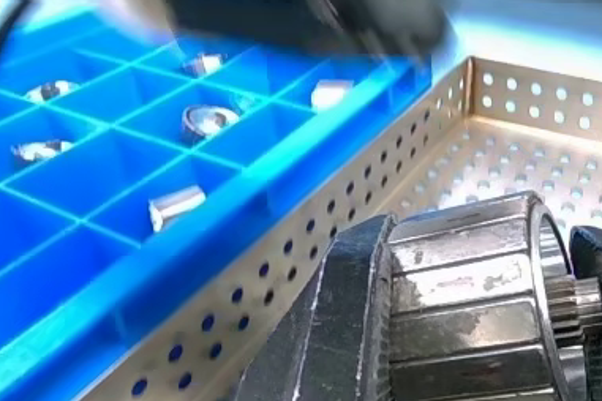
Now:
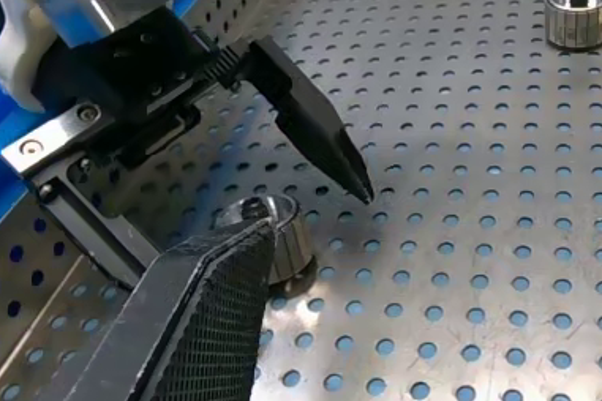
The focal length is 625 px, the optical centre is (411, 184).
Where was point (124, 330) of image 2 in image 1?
on the gripper
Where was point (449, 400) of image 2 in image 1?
out of view
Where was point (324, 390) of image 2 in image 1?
out of view
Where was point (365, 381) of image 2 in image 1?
out of view
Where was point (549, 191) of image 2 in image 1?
out of view
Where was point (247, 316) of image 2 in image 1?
on the gripper
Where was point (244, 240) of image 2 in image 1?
on the gripper
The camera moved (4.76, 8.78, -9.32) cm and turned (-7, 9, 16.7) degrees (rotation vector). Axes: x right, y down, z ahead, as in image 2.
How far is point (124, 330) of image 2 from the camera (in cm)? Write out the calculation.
Same point in image 1: it moves with the camera, so can't triangulate
Depth ≈ 6.8 cm
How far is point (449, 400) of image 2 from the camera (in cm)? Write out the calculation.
Same point in image 1: out of view, so can't triangulate
Depth ≈ 19.4 cm
